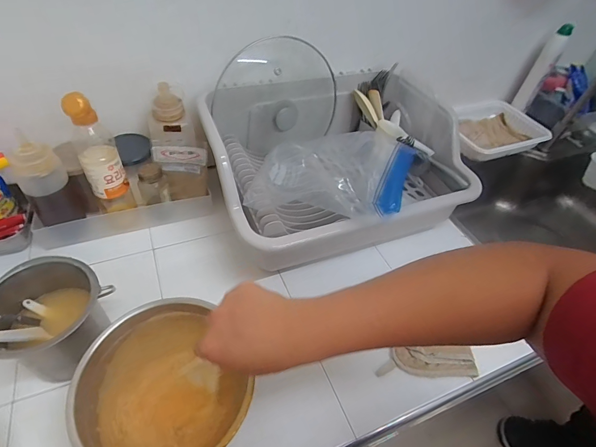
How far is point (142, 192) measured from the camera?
2.028 ft

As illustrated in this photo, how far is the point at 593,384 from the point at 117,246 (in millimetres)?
647

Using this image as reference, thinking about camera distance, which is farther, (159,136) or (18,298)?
(159,136)

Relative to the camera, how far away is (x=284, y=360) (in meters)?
0.268

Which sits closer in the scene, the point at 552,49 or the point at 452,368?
the point at 452,368

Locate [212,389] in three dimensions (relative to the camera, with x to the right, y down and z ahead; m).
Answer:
(-0.098, 0.190, 0.386)

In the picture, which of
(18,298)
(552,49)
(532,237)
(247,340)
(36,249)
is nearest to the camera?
(247,340)

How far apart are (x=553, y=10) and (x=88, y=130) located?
1.087 meters

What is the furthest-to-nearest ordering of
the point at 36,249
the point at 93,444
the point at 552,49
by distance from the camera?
the point at 552,49 > the point at 36,249 > the point at 93,444

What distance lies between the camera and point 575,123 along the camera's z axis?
37.80 inches

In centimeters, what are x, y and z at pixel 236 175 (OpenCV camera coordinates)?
(-11.2, -8.7, 61.9)

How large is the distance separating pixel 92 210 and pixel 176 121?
234 mm

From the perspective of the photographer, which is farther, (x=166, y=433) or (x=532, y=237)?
(x=532, y=237)

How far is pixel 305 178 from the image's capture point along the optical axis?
682 mm

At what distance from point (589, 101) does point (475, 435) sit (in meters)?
1.125

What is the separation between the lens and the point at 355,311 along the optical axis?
289 mm

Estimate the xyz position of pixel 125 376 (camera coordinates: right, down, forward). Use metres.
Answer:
(-0.212, 0.188, 0.412)

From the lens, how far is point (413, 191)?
0.736 meters

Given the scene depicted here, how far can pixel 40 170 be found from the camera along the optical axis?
50.2 cm

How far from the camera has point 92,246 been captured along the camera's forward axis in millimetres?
604

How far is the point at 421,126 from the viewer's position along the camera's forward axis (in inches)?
27.77

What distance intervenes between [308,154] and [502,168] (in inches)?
21.05

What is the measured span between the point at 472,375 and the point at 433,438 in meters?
0.948
